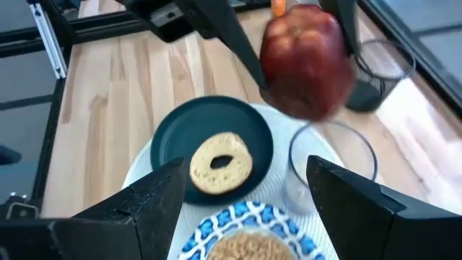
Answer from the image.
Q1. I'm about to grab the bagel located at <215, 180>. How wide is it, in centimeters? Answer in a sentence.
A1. The true width of the bagel located at <215, 180> is 9.9 centimeters.

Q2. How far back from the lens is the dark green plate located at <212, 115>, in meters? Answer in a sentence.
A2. In camera coordinates, the dark green plate located at <212, 115> has a depth of 0.424 meters.

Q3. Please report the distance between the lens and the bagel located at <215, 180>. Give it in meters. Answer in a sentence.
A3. Relative to the camera, the bagel located at <215, 180> sits at a depth of 0.353 meters.

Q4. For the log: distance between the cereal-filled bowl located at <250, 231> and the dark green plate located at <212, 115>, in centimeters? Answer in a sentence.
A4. The estimated distance from the dark green plate located at <212, 115> to the cereal-filled bowl located at <250, 231> is 20.3 centimeters.

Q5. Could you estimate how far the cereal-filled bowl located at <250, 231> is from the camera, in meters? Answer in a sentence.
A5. From the viewpoint of this photo, the cereal-filled bowl located at <250, 231> is 0.331 meters away.

